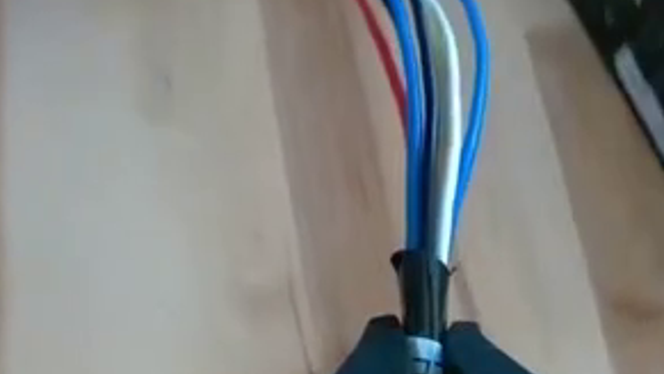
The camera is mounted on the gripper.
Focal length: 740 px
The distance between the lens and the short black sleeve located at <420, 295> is 10.0 centimeters.
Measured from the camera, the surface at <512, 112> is 24.0 centimeters away.
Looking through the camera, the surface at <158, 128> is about 22.6 centimeters away.
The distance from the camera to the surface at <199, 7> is 24.0 centimeters.
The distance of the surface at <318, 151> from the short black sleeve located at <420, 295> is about 13.2 centimeters.
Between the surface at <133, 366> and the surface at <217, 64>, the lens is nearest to the surface at <133, 366>.
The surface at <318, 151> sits 22.9 centimeters from the camera.
